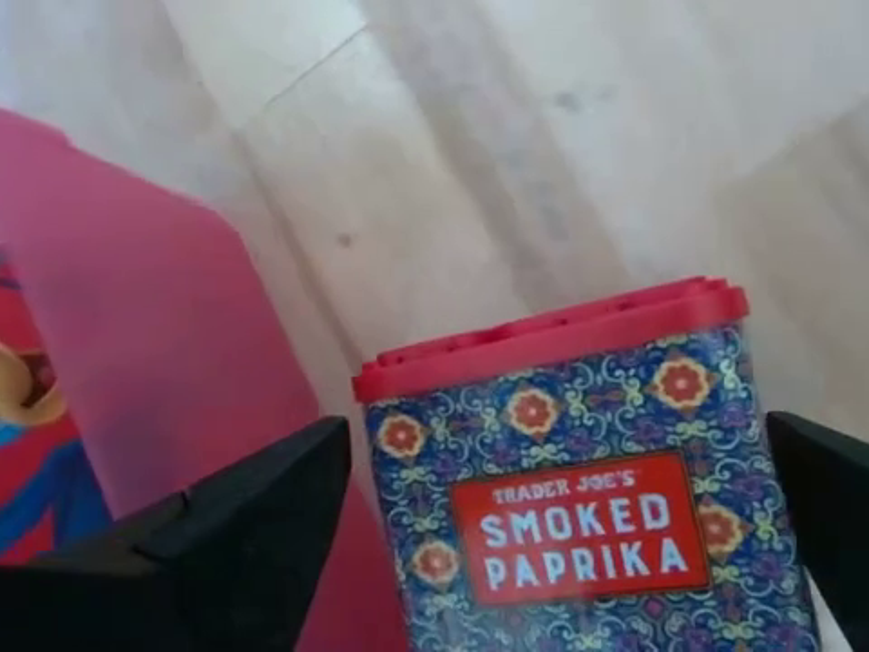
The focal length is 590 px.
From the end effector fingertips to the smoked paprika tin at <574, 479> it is 18mm.
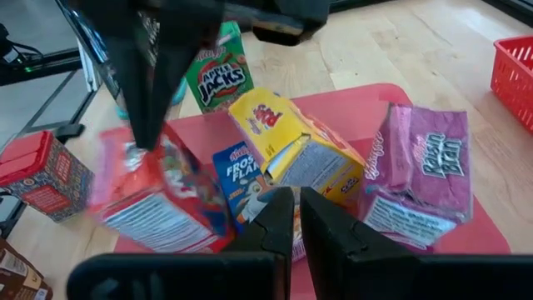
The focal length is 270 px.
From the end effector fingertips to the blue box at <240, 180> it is 144mm.
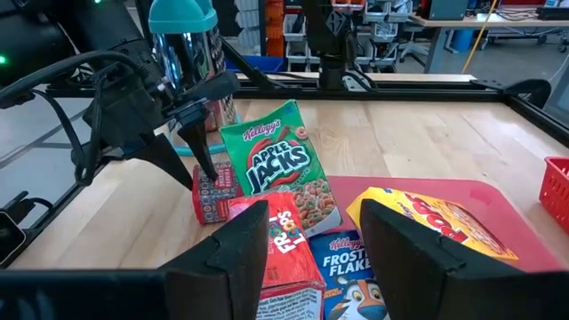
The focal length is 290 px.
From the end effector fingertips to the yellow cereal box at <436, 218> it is 175mm.
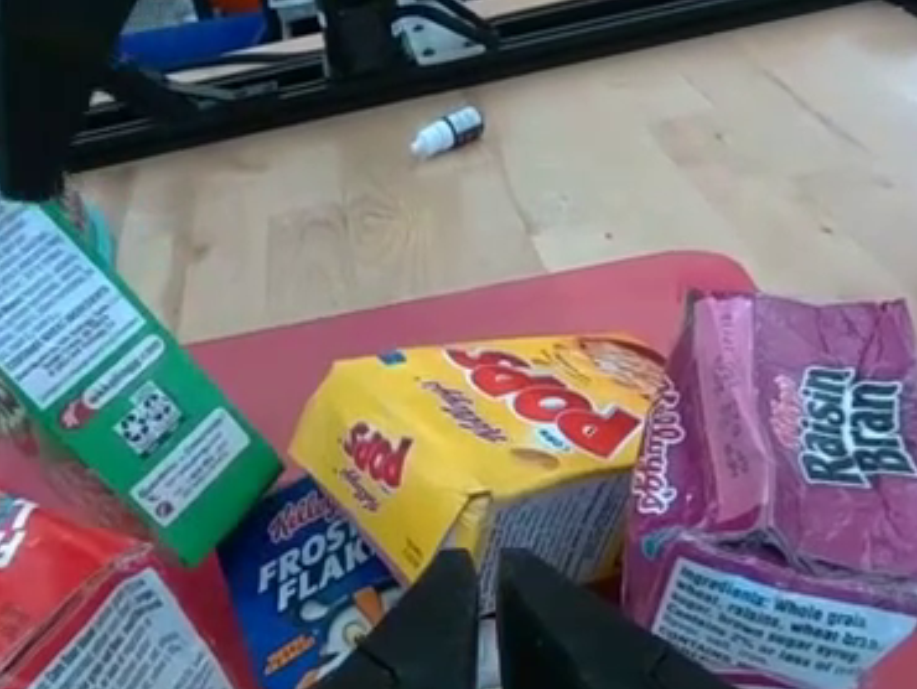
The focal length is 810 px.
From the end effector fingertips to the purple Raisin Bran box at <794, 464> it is 61mm.
